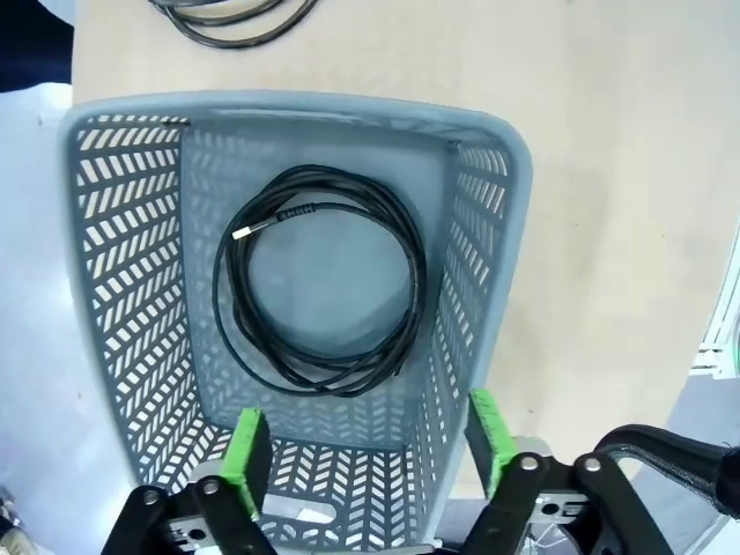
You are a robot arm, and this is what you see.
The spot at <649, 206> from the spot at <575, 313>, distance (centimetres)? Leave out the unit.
10.9
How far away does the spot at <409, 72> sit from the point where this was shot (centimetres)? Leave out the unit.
25.5
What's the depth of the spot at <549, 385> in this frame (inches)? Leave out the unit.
13.6
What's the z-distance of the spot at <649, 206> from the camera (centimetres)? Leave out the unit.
27.8
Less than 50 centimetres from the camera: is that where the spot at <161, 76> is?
yes
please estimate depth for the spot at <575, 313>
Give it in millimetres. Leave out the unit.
318
